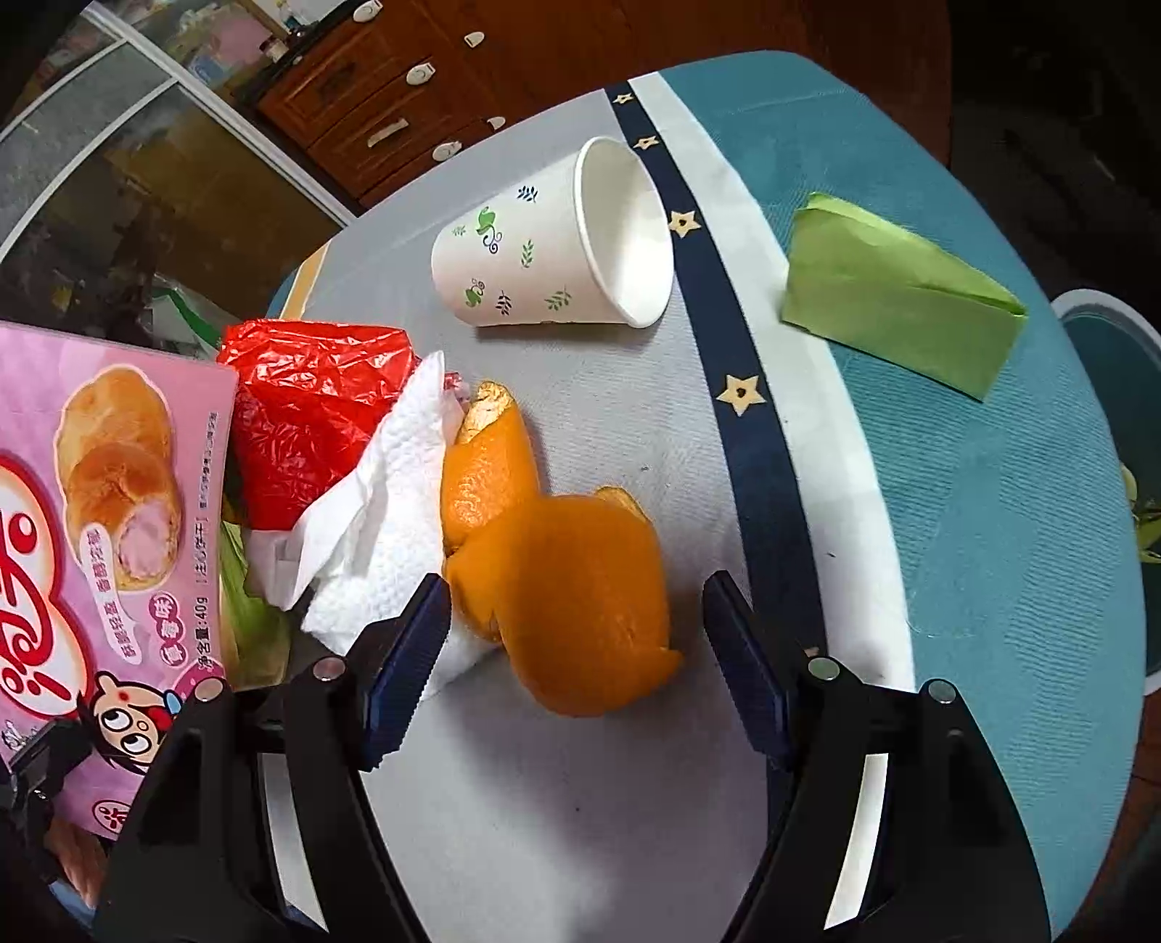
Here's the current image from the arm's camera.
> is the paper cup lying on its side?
yes, the paper cup is tipped over on its side.
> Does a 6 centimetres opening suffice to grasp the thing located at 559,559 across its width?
Yep.
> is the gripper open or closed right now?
it's open
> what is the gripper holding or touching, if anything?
it doesn't seem to be holding anything yet, though there's orange peel between its jaws.
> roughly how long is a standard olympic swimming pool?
50 metres
